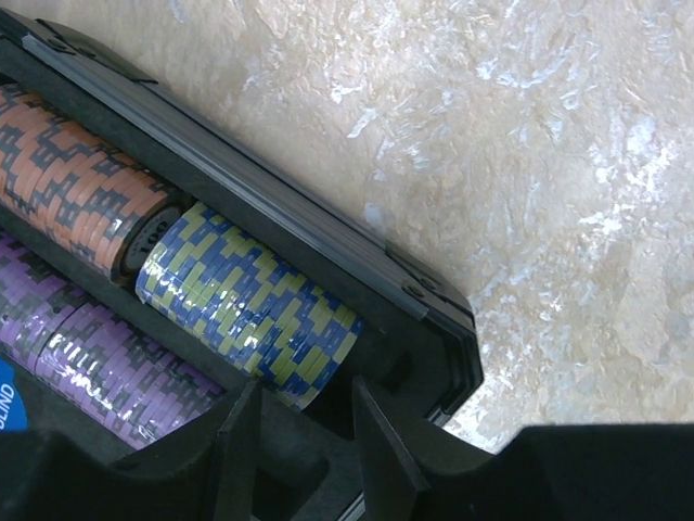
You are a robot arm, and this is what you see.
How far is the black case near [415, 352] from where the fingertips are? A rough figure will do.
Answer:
about 4 cm
